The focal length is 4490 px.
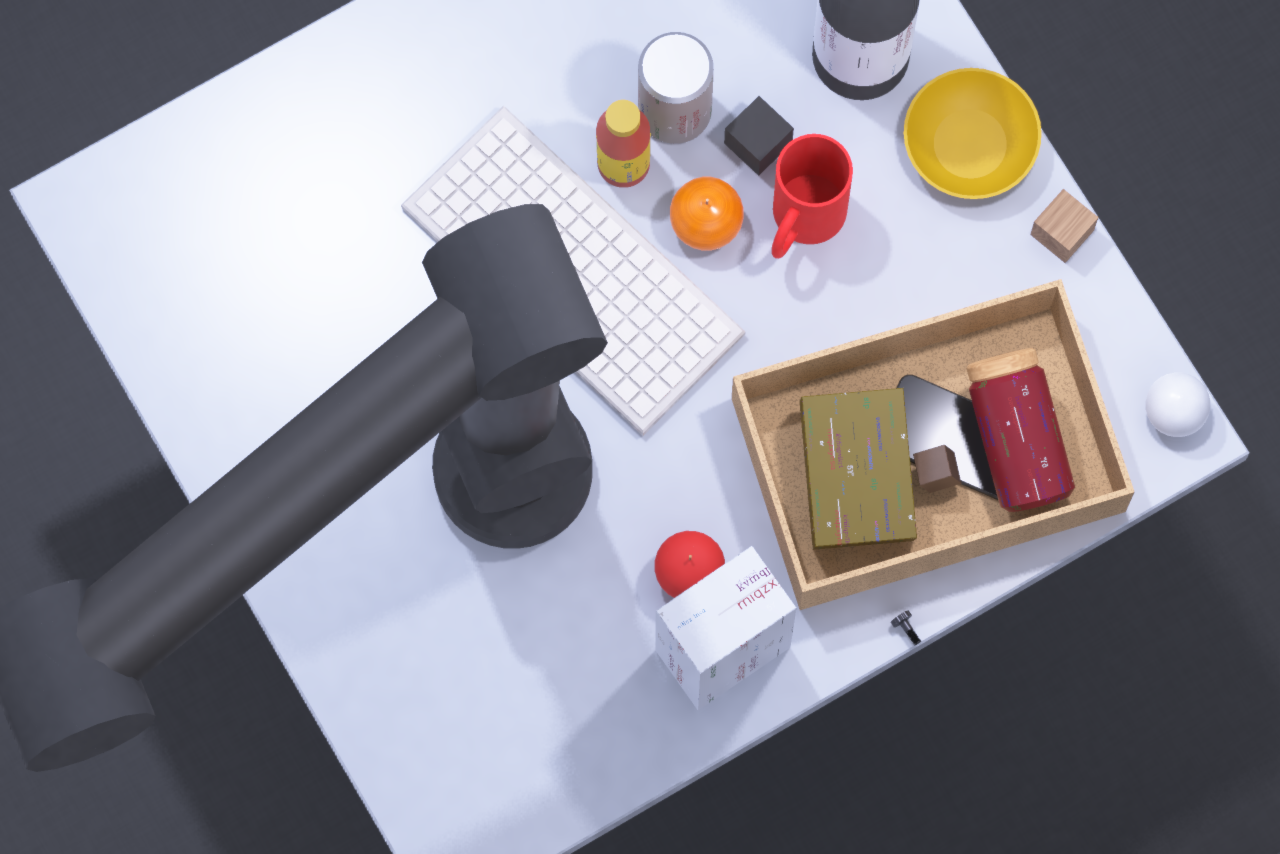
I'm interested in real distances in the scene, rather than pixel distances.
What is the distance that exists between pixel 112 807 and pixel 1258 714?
1155 mm

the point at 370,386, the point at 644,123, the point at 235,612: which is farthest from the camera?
the point at 235,612

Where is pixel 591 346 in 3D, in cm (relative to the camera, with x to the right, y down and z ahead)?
(-3.7, -6.2, 343.4)

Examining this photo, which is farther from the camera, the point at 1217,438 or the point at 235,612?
the point at 235,612

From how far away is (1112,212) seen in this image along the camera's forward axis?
15.283 feet

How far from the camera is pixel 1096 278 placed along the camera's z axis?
3996 millimetres

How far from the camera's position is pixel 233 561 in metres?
3.436

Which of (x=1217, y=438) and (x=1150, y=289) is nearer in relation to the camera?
(x=1217, y=438)

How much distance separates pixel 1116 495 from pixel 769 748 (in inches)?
29.74

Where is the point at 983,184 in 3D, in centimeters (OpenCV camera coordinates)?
(30.6, -21.6, 400.6)

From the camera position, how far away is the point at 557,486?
12.511ft

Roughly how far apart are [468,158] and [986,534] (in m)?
0.578

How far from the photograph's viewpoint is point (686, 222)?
155.69 inches

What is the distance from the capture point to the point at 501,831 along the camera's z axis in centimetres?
387.3

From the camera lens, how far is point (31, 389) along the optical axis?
15.134 ft

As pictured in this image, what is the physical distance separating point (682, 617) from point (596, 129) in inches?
18.24

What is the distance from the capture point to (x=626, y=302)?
3.973 meters
